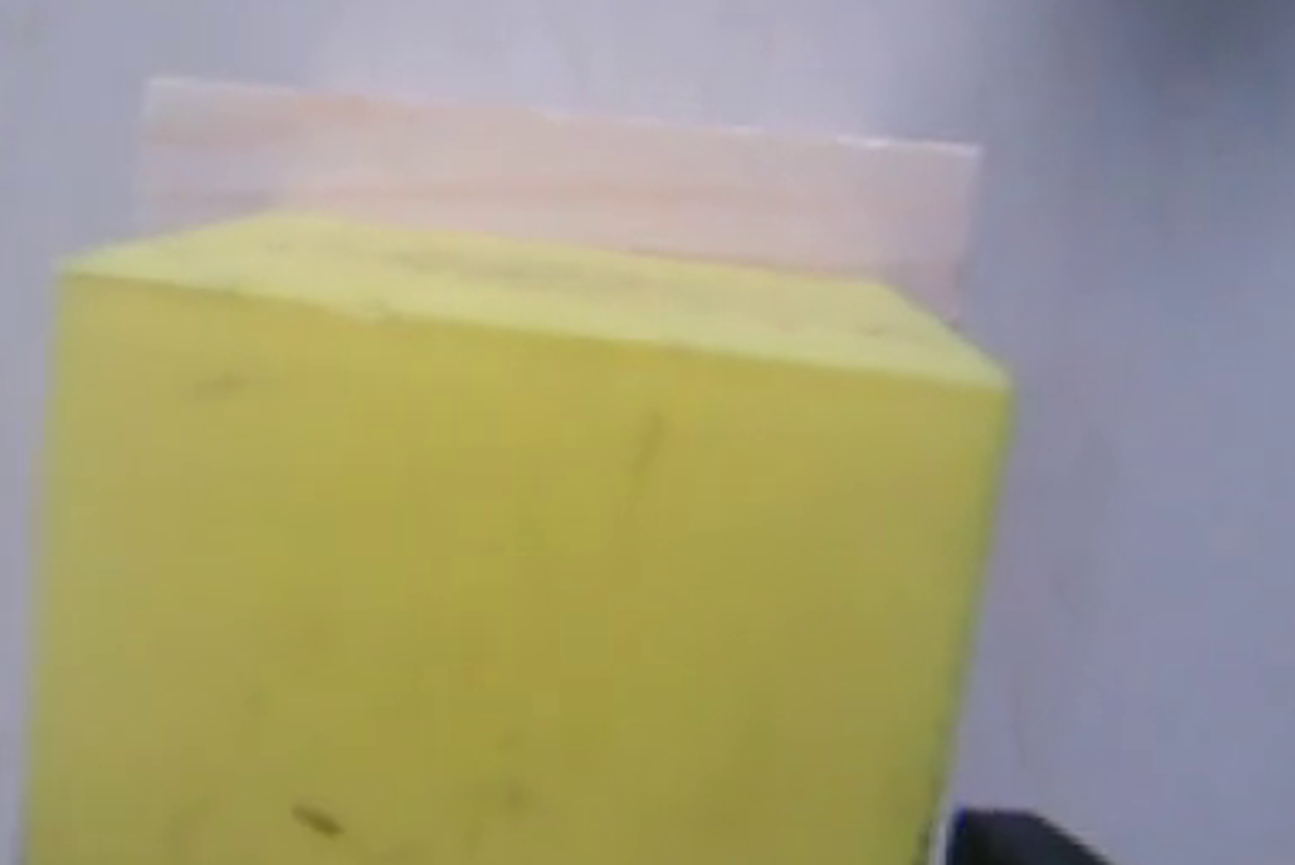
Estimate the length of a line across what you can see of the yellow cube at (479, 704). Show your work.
Real size ≈ 5.7 cm
Endpoints: (40, 637), (941, 776)
Size in pixels = √((941 − 40)² + (776 − 637)²) = 912 px
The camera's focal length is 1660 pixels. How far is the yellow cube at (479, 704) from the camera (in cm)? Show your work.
Depth = focal length × real size ÷ size in pixels = 1660 × 5.7 ÷ 912 = 10.4 cm
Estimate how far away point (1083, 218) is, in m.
0.226
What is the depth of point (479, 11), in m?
0.231
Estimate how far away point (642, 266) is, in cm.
14.5
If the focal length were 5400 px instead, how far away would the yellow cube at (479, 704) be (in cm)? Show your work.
Depth = focal length × real size ÷ size in pixels = 5400 × 5.7 ÷ 912 = 33.8 cm
